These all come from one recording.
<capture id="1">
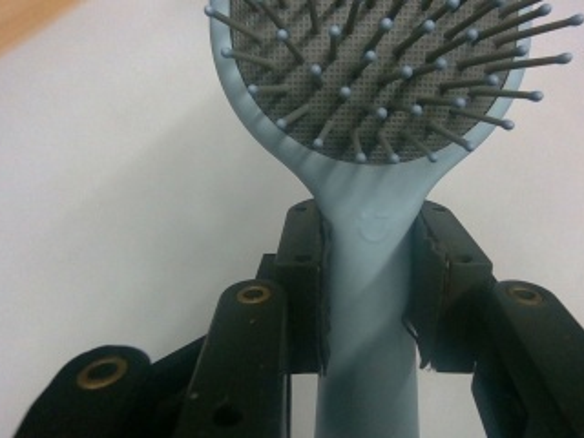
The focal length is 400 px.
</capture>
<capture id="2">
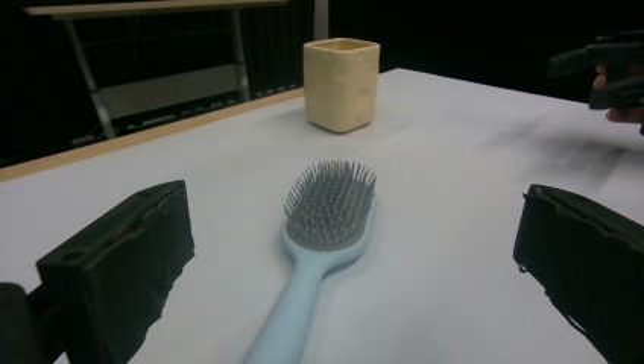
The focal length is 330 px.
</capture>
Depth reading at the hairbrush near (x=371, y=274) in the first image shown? About 8.8 cm
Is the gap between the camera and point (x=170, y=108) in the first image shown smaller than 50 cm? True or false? True
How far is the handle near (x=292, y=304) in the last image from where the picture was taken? About 19.2 cm
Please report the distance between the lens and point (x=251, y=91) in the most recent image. About 237.2 cm
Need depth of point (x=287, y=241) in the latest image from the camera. About 24.6 cm
